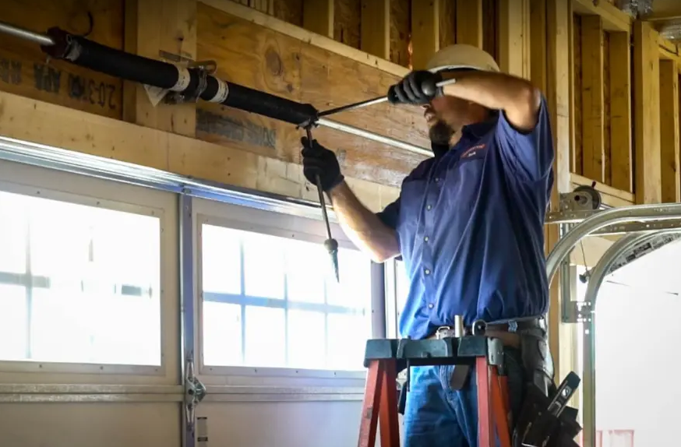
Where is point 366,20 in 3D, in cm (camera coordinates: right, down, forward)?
(10, -81, 411)

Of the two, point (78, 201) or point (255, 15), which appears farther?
point (255, 15)

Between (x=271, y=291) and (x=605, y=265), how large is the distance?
134cm

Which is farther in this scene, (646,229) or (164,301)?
(646,229)

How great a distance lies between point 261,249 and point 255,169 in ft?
1.03

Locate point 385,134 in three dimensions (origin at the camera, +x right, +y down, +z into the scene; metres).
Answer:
(0.17, -0.34, 3.96)

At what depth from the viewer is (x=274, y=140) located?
3443 millimetres

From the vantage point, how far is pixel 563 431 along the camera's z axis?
262 cm

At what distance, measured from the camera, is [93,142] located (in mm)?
2765

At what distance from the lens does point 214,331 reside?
325 centimetres

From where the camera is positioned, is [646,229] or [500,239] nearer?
[500,239]

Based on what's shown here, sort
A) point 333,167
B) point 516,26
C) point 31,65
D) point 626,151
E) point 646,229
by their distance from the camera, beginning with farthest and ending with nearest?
point 626,151 > point 516,26 > point 646,229 > point 333,167 > point 31,65

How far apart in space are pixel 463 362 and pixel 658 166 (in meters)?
3.75

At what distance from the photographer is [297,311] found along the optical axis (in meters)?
3.65

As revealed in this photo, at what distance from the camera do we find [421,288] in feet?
9.60

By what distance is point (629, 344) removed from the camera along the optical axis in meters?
5.47

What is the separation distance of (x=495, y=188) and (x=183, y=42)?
3.39 ft

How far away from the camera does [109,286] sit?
9.50 ft

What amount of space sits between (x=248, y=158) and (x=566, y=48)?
238cm

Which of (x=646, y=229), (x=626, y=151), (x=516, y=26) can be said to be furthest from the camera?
(x=626, y=151)

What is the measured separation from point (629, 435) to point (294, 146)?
9.54 ft

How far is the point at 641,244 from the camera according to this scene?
4.88 meters

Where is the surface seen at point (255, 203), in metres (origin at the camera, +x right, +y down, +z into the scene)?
(-0.28, -0.07, 3.43)
